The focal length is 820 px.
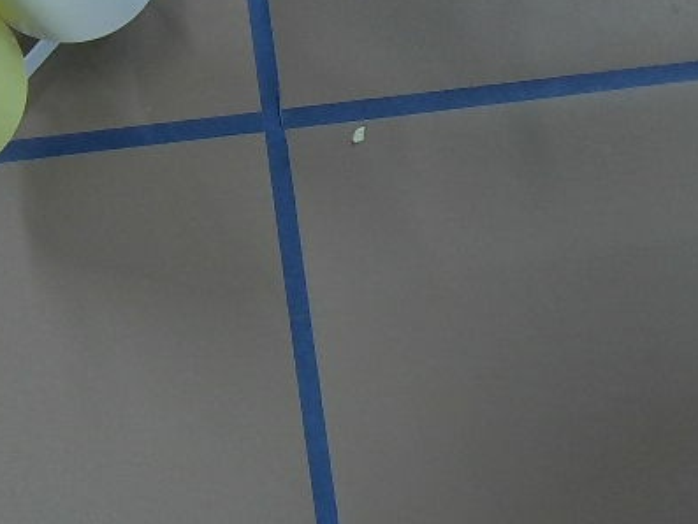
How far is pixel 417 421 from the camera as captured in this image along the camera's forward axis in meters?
0.380

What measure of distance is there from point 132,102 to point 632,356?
26.3 centimetres

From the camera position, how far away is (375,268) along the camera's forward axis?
1.257ft

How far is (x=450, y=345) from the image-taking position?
0.383 metres

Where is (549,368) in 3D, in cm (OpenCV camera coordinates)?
(9.4, 5.0, 38.6)

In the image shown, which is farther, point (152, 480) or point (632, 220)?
point (632, 220)

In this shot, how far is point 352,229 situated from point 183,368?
10.0 centimetres

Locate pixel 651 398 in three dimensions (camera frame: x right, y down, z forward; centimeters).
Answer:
(14.3, 6.4, 38.9)

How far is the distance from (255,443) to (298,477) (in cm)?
2.4

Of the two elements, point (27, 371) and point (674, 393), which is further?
point (674, 393)

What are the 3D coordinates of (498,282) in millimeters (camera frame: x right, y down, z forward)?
(71, 9, 387)

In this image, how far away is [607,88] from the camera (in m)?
0.399

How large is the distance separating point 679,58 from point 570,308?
0.449ft

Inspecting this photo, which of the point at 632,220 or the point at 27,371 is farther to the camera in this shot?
the point at 632,220

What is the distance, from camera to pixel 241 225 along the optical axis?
379mm

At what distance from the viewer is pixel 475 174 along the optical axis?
0.390 metres

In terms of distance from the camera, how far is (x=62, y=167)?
374mm

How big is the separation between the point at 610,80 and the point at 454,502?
21.6 cm

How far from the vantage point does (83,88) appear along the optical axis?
37.7 cm

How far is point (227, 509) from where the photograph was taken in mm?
370

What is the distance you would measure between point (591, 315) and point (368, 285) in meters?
0.107
